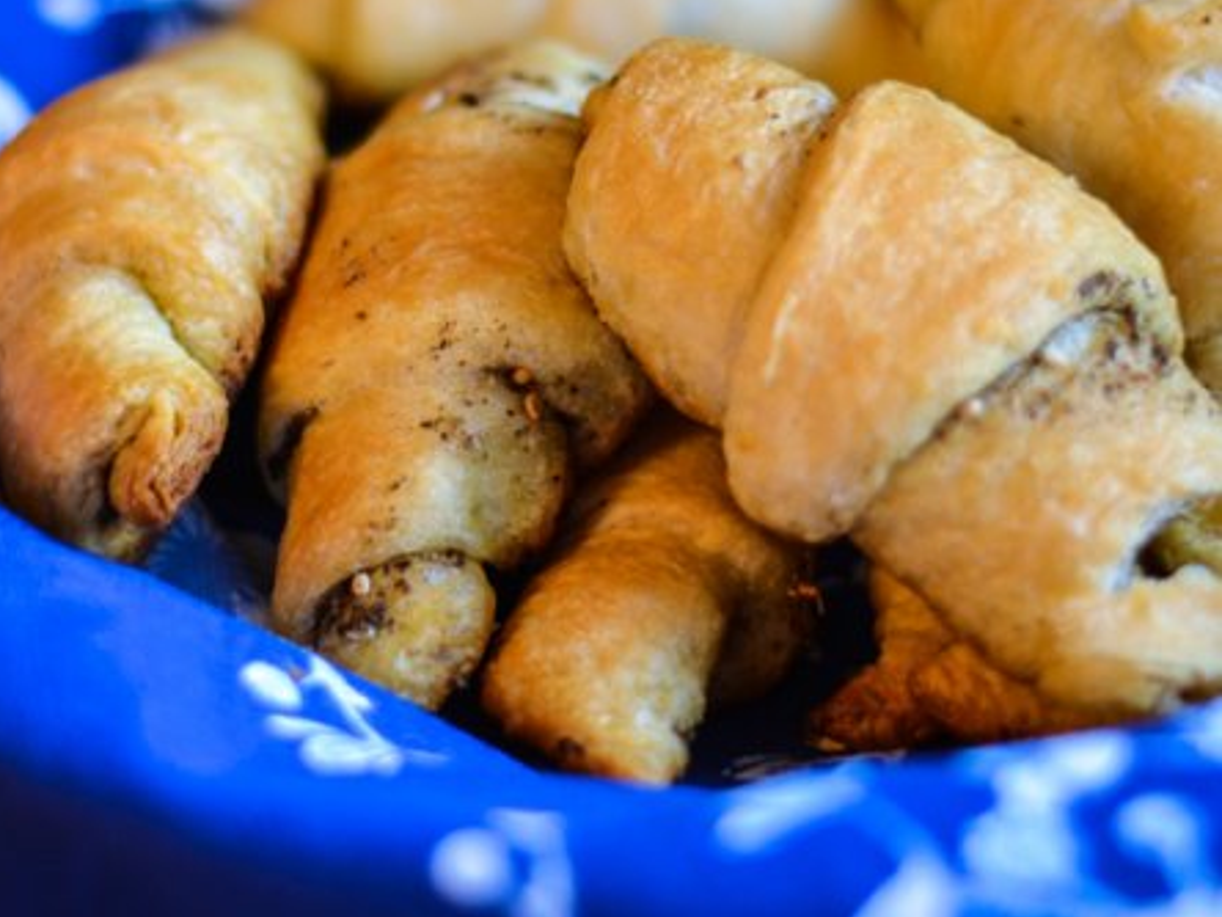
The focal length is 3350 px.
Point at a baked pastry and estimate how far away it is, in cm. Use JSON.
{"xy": [436, 373], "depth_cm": 42.1}
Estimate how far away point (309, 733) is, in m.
0.38
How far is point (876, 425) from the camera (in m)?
0.39
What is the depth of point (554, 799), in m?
0.37
